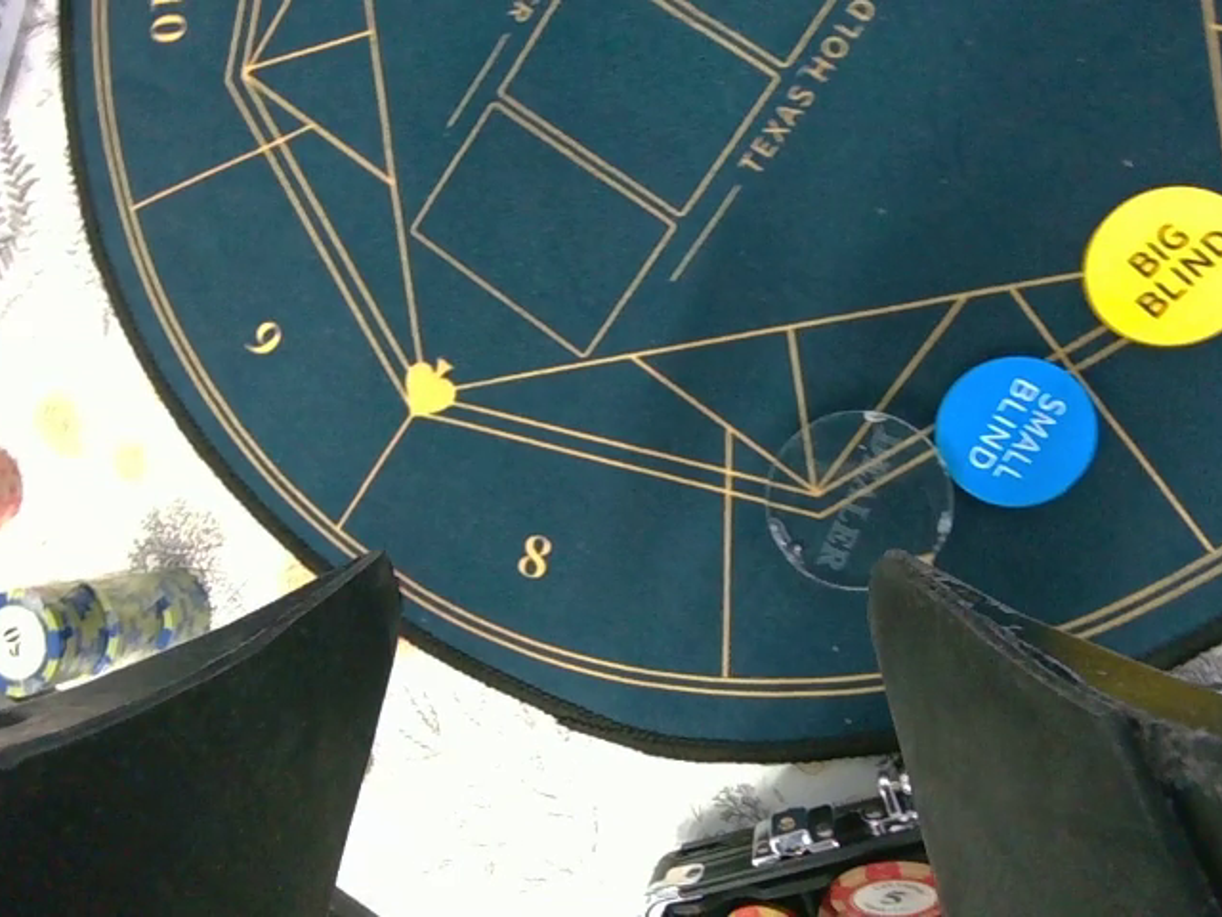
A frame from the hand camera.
Input: Could you tell me whether the blue disc @ (1018, 430) would fit into a gap 0.13 m wide?
Output: Yes
Input: Give an estimate of the distance between the yellow disc @ (1177, 266) and the blue disc @ (1018, 430). A rough figure will do.
Output: 0.07 m
